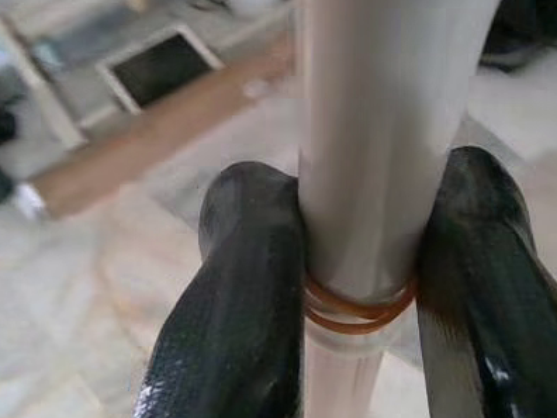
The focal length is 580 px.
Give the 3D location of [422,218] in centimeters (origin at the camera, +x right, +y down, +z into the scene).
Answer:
(2.3, 0.2, 9.2)

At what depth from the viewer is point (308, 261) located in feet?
0.29

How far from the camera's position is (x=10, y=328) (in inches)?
43.13

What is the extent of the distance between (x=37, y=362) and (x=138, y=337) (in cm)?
18.3

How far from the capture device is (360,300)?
3.66 inches

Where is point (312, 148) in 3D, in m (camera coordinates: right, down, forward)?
(0.005, -0.009, 0.080)

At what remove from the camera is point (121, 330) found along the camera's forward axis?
1.03 m

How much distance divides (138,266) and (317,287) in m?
1.05

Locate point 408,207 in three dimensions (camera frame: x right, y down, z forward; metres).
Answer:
(0.018, 0.000, 0.080)

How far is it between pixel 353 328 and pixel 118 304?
3.353 ft

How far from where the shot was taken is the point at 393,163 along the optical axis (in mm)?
74

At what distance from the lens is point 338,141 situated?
2.98 inches

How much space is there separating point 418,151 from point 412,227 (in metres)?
0.01

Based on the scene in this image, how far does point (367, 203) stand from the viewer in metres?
0.08

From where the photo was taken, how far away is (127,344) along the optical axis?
1.01 metres

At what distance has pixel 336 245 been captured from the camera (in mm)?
85

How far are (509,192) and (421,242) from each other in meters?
0.02
